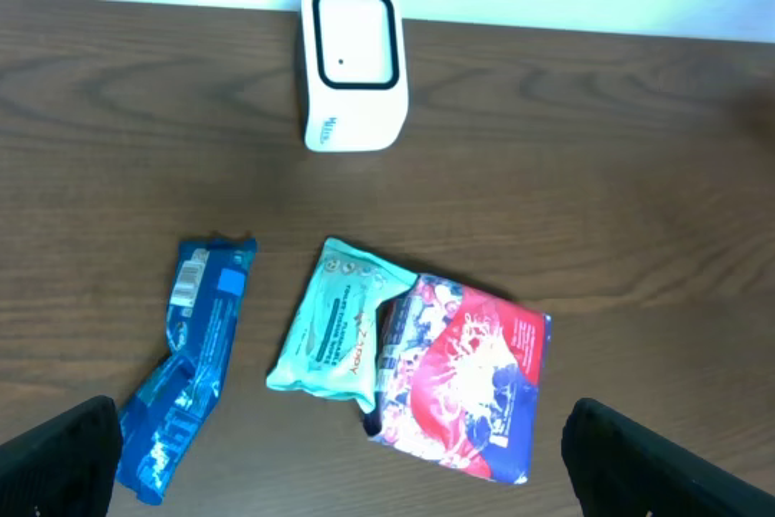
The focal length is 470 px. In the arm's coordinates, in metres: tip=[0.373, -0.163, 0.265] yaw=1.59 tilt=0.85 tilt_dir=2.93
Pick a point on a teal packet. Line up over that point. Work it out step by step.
Teal packet: at (327, 368)
Going straight down, the gripper lands at: (242, 434)
Error right in the image ≈ 0.056 m
Error up in the image ≈ 0.046 m
Image right, in the arm's axes = (cos(yaw), sin(yaw)) = (cos(1.59), sin(1.59)) = (-0.019, 1.000)
Image up, in the arm's axes = (-sin(yaw), cos(yaw)) = (-1.000, -0.019)
Move = error right × image right + error up × image up = 0.056 × (-0.019, 1.000) + 0.046 × (-1.000, -0.019) = (-0.047, 0.055) m
Goal = tip + move = (0.373, -0.163) + (-0.047, 0.055) = (0.326, -0.108) m
Distance to move = √((-0.047)² + 0.055²) = 0.072 m
Lined up to begin with (within 0.02 m)? 0.072 ≥ 0.02, so no
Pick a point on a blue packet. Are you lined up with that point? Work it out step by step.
Blue packet: at (171, 404)
Going straight down, the gripper lands at: (242, 434)
Error right in the image ≈ -0.050 m
Error up in the image ≈ 0.018 m
Image right, in the arm's axes = (cos(yaw), sin(yaw)) = (cos(1.59), sin(1.59)) = (-0.019, 1.000)
Image up, in the arm's axes = (-sin(yaw), cos(yaw)) = (-1.000, -0.019)
Move = error right × image right + error up × image up = -0.050 × (-0.019, 1.000) + 0.018 × (-1.000, -0.019) = (-0.017, -0.050) m
Goal = tip + move = (0.373, -0.163) + (-0.017, -0.050) = (0.356, -0.213) m
Distance to move = √((-0.017)² + (-0.050)²) = 0.053 m
Lined up (within 0.02 m)? 0.053 ≥ 0.02, so no
